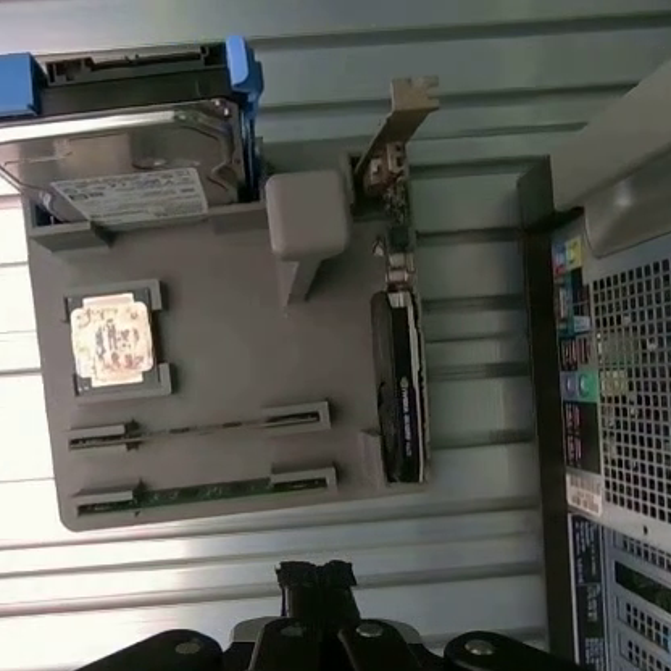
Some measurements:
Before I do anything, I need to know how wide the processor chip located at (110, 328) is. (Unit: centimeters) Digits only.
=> 4.3
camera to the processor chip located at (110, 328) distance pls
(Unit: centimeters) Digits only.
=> 35.0
